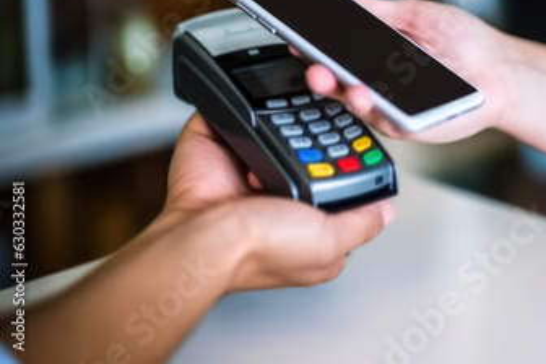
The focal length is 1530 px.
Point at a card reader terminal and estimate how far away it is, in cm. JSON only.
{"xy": [277, 114], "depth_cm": 84.1}
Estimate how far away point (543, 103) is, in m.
1.003
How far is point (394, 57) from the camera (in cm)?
86.3
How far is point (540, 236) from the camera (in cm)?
95.9
